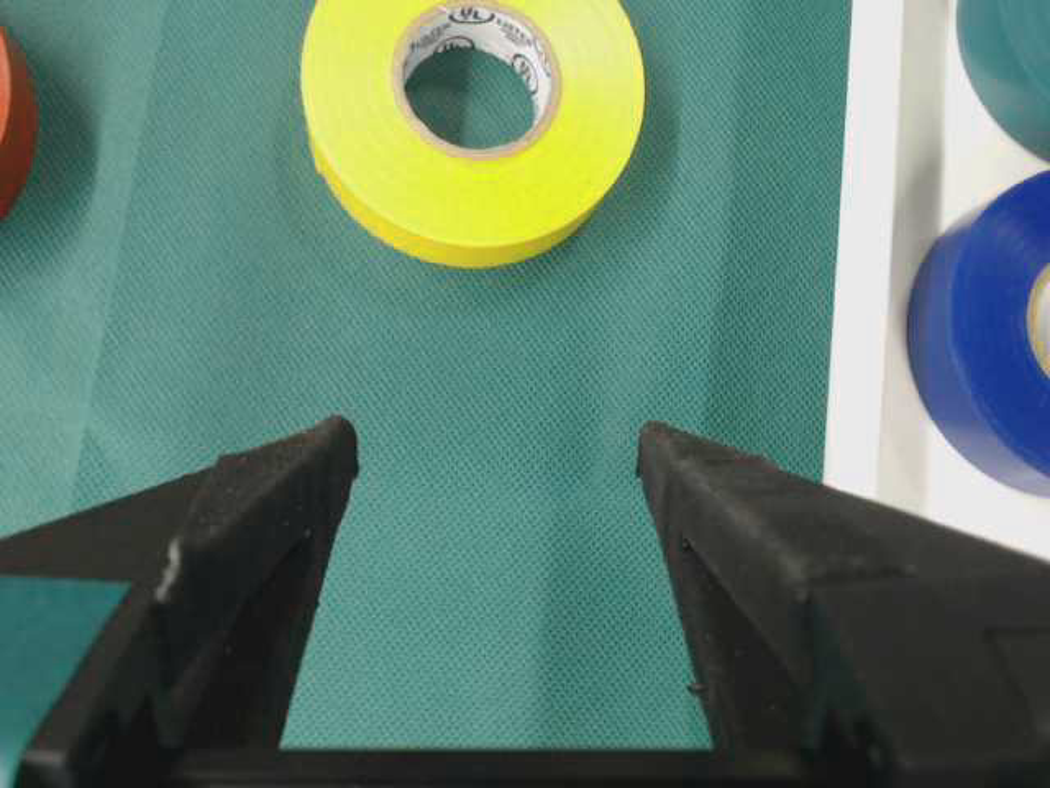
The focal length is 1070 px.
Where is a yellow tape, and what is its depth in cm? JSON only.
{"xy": [478, 183], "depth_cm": 22.0}
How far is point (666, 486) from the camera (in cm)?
14.0
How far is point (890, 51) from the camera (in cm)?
21.8
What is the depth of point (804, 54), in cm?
25.9
